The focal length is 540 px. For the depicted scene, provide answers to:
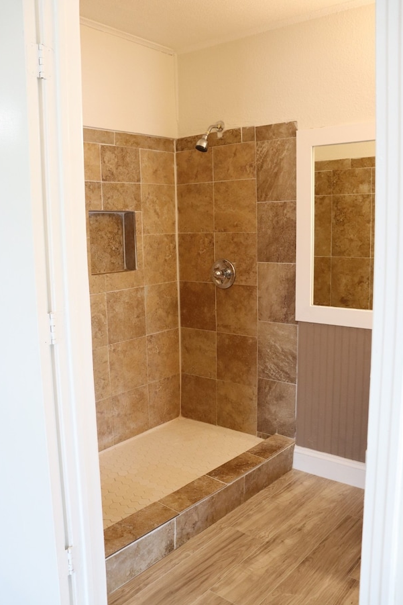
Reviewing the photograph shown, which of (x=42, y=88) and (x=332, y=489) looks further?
(x=332, y=489)

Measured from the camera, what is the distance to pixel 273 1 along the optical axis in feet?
9.37

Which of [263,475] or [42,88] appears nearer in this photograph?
[42,88]

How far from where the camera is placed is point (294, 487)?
3177mm

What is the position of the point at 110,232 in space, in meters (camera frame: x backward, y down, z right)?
(-3.49, -0.45, -0.59)

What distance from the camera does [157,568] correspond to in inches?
96.2

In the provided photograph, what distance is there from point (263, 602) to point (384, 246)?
1757 millimetres

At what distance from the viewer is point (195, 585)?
2.33 metres

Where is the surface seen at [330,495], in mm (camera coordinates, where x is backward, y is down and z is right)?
(-3073, 1097, 734)

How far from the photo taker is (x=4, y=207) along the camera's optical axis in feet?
6.07

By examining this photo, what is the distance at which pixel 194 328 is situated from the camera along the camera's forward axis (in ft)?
12.7

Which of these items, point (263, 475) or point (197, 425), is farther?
point (197, 425)

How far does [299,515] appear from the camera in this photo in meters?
2.87

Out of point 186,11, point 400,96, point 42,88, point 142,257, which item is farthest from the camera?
point 142,257

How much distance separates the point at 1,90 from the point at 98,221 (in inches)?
63.9

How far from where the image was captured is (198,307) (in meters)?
3.81

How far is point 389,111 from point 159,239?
2747 millimetres

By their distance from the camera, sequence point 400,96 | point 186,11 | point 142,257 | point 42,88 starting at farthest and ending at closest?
1. point 142,257
2. point 186,11
3. point 42,88
4. point 400,96

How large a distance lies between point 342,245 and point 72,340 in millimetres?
1799

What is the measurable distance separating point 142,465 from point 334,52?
2626 mm

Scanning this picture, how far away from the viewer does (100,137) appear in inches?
128

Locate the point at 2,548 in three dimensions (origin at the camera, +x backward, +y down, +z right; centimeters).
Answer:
(-211, 96, -78)

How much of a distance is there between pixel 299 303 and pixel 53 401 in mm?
1824
